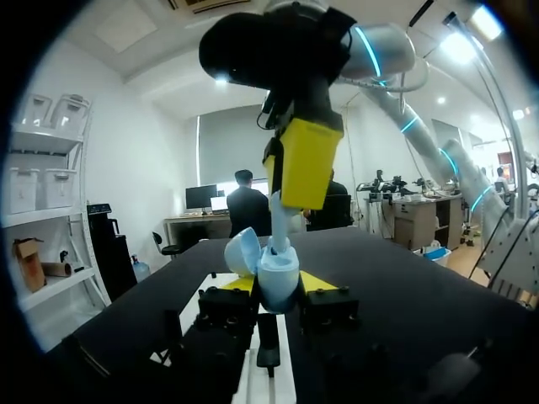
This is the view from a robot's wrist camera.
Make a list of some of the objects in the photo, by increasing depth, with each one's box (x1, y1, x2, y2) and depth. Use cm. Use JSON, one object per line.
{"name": "blue water bottle", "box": [131, 255, 151, 283], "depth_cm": 122.7}
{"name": "black office chair", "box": [152, 232, 182, 258], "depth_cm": 167.9}
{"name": "black office chair", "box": [307, 195, 353, 231], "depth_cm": 173.0}
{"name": "wooden desk", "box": [163, 214, 230, 245], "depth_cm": 207.8}
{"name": "computer monitor", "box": [211, 196, 228, 213], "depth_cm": 235.3}
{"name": "computer monitor", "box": [185, 184, 217, 209], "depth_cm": 250.2}

